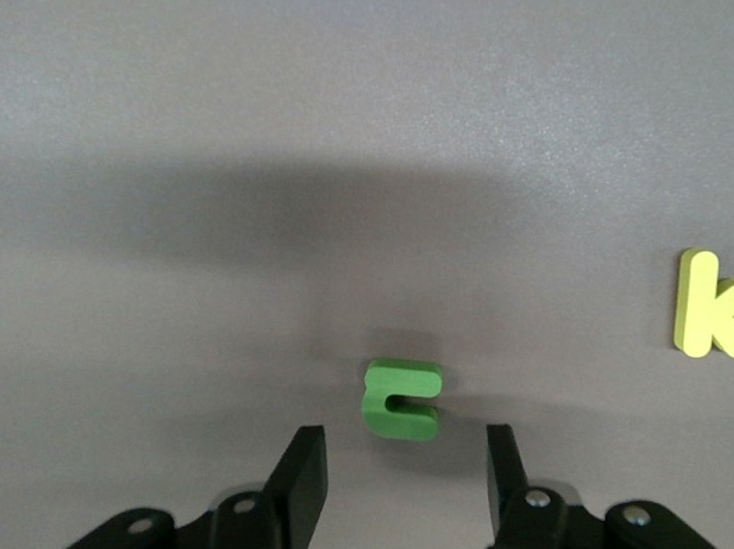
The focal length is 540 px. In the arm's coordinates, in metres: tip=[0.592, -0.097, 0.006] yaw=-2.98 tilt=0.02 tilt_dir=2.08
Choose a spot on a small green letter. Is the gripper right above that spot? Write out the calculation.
Small green letter: at (392, 377)
Going straight down, the gripper lands at: (405, 441)
Offset right in the picture ≈ -0.004 m
Offset up in the picture ≈ 0.021 m
Picture right, in the arm's axes = (cos(yaw), sin(yaw)) = (cos(-2.98), sin(-2.98)) = (-0.987, -0.161)
Picture up, in the arm's axes = (-sin(yaw), cos(yaw)) = (0.161, -0.987)
Move = offset right × picture right + offset up × picture up = -0.004 × (-0.987, -0.161) + 0.021 × (0.161, -0.987) = (0.007, -0.020) m
Target = tip + move = (0.592, -0.097) + (0.007, -0.020) = (0.599, -0.117) m
Distance to move = √(0.007² + (-0.020)²) = 0.021 m
Lined up (within 0.02 m)? 0.021 ≥ 0.02, so no
